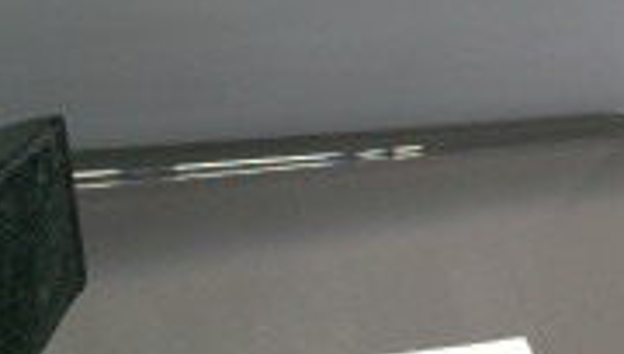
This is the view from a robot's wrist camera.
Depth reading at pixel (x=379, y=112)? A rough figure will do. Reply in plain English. Around 0.19 metres.
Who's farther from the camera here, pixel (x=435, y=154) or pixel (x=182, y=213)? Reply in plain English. pixel (x=435, y=154)
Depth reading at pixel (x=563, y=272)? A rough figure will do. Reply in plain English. It's about 0.19 metres away.
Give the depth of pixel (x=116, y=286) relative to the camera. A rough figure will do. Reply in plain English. Depth: 0.15 metres.
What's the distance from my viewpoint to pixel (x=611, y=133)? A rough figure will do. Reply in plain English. Roughly 0.23 metres from the viewpoint.
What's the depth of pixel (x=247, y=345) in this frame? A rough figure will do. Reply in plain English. Its depth is about 0.15 metres.
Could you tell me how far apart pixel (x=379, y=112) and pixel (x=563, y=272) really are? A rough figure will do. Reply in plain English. Best guess: 0.06 metres.
